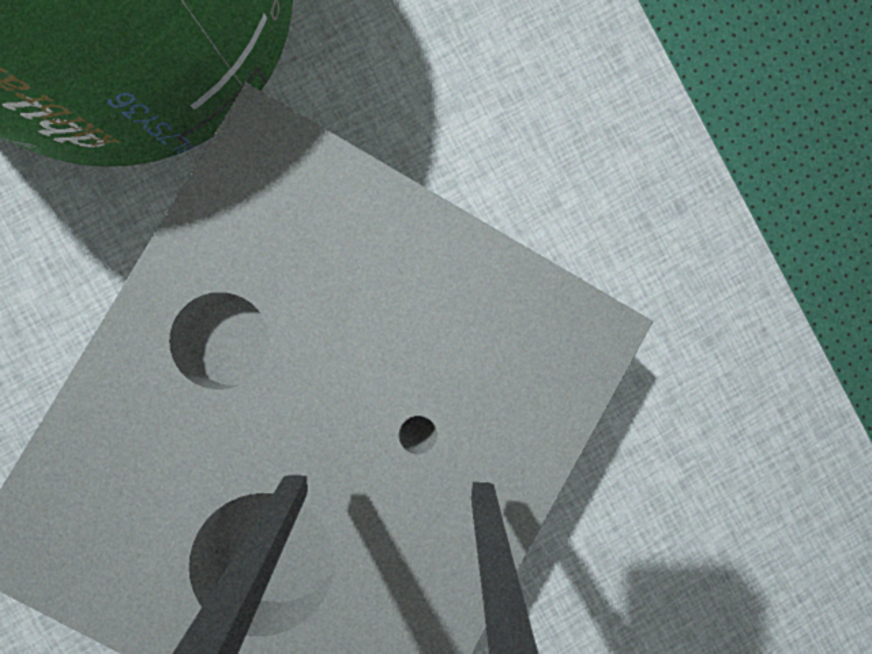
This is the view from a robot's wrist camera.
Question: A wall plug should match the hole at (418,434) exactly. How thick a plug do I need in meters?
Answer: 0.014

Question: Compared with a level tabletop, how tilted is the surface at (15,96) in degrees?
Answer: 89

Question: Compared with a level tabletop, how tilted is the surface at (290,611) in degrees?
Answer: 90

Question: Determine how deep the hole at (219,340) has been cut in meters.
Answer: 0.011

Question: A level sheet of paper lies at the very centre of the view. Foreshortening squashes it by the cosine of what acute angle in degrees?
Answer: 3

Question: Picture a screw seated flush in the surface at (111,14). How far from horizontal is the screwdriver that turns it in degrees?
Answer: 1

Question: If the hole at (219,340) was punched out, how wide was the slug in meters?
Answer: 0.035

